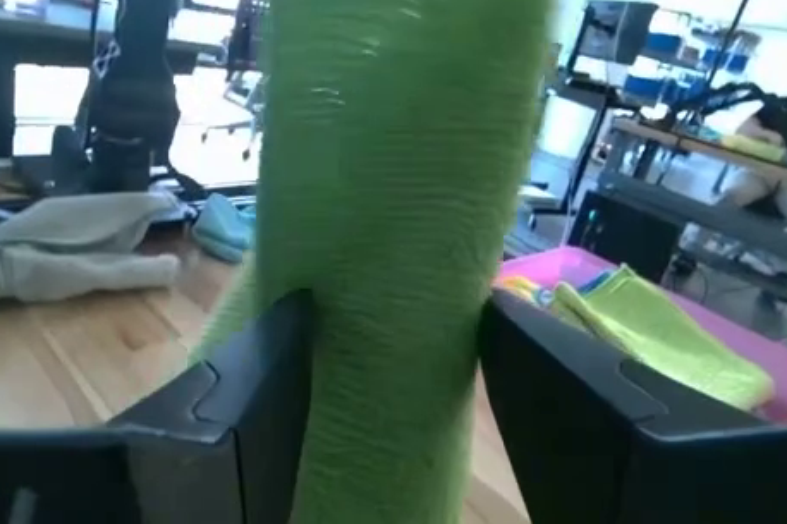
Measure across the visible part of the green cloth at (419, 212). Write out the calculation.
True span ≈ 4.6 cm
Edge pixels: (259, 185), (507, 227)
Span in pixels = √((507 − 259)² + (227 − 185)²) = 252 px
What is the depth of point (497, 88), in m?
0.09
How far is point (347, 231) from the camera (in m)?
0.10
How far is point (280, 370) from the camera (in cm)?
7.6
